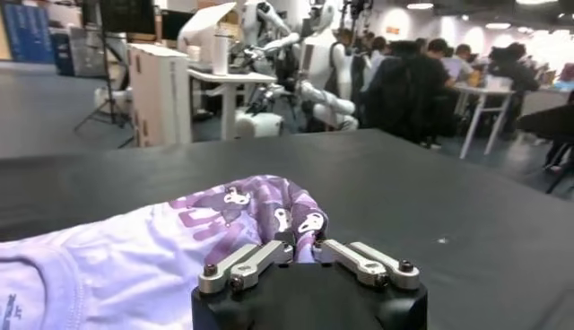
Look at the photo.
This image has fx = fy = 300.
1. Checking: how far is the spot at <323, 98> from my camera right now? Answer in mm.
1718
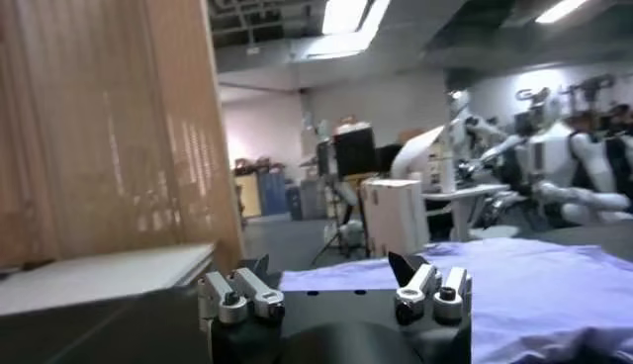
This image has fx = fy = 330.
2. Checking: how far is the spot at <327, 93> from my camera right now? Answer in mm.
6255
